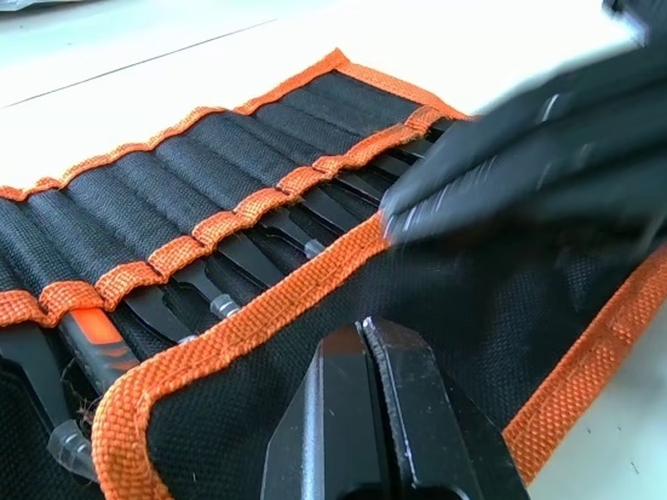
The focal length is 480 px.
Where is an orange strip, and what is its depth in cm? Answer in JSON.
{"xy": [533, 435], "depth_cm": 9.4}
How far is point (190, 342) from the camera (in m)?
0.096
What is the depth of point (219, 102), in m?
0.201
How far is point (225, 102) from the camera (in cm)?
20.1
